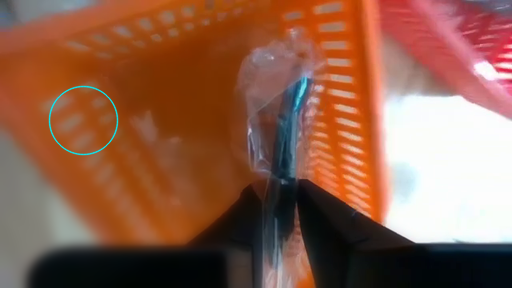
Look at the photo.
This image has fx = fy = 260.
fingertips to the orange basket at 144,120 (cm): 7.6
